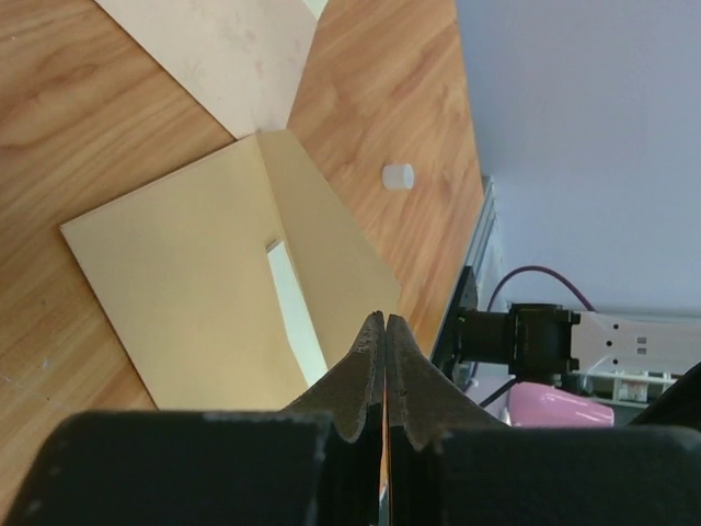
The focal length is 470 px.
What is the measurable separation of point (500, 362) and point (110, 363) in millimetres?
445

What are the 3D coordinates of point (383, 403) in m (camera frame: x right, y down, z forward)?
(0.006, 0.025, 0.082)

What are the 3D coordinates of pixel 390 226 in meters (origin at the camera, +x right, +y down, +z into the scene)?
(0.035, -0.031, 0.406)

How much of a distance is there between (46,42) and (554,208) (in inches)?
29.34

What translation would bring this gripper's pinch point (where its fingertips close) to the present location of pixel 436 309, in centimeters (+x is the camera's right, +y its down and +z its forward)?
(8.5, 3.3, 37.3)

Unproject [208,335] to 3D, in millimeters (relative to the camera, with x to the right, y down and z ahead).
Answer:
(-65, 34, 223)

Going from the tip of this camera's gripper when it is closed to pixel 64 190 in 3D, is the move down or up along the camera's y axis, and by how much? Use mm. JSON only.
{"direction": "up", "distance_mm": 43}

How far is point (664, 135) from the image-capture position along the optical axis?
0.626 metres

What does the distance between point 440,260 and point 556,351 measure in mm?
159

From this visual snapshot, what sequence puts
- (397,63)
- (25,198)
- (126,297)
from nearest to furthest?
(25,198) < (126,297) < (397,63)

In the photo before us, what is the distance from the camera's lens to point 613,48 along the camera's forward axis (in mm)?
589

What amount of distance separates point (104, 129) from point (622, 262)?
32.12 inches

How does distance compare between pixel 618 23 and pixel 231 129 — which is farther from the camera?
pixel 618 23

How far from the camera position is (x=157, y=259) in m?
0.197

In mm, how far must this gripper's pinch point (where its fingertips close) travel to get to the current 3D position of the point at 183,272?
104

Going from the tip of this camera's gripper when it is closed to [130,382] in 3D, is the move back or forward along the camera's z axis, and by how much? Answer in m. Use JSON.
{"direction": "forward", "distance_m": 0.040}

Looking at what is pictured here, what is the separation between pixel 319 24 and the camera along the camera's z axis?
30.1 cm

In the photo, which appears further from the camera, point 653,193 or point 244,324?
point 653,193

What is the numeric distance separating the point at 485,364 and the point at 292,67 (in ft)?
1.485

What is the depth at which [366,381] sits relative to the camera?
9.1 cm

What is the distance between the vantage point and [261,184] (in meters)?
0.254

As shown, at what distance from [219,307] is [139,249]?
5.1cm

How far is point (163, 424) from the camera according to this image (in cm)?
3.5

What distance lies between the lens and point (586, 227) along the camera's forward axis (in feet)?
2.493

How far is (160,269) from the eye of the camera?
0.653 ft

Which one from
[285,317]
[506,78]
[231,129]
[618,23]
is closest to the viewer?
[231,129]
